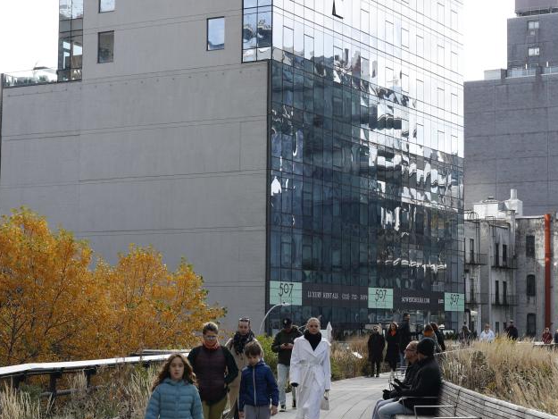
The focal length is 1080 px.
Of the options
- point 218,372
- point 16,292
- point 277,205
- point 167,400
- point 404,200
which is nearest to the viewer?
point 167,400

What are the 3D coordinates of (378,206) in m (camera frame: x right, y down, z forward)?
(6.42, -0.17, 70.10)

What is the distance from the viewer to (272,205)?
59.7 m

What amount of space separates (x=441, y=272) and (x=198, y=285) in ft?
123

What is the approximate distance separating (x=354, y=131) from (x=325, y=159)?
14.2 feet

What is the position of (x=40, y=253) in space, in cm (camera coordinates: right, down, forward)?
(-768, 141, 3506)

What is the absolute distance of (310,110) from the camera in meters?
63.2

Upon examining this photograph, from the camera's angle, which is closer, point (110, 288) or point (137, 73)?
point (110, 288)

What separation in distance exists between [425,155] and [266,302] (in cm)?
2315

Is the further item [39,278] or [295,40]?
[295,40]

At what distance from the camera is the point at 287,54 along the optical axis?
61.4 metres

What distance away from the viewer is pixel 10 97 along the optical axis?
68815mm

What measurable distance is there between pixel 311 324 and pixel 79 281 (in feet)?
64.3

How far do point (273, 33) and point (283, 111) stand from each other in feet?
14.3

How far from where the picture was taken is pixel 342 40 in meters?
66.6

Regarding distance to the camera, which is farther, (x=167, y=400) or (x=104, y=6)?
(x=104, y=6)

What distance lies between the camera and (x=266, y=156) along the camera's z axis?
59.5 metres

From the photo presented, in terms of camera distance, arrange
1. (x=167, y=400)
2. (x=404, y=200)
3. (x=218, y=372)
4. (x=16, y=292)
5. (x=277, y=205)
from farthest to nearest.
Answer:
(x=404, y=200), (x=277, y=205), (x=16, y=292), (x=218, y=372), (x=167, y=400)

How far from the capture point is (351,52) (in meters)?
67.7

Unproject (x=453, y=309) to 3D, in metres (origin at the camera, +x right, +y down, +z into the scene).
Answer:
(12.79, 7.34, 79.45)

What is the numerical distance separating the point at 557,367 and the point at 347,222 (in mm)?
50912

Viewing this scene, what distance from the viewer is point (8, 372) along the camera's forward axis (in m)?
14.3

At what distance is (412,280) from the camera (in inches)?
2909
